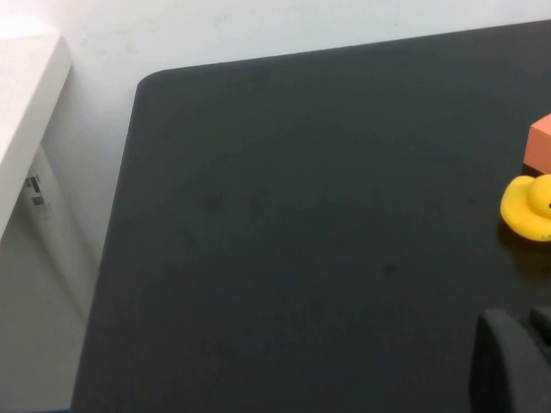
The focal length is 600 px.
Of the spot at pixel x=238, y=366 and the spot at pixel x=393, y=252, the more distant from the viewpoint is the spot at pixel x=393, y=252.
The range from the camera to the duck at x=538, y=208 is 43 cm.
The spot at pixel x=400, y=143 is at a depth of 55 cm.
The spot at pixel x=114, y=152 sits 82 cm from the camera.
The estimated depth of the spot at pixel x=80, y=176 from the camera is 84 cm.
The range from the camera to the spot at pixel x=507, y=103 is 59 cm.
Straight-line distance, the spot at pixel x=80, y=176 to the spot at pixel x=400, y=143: 49 cm.
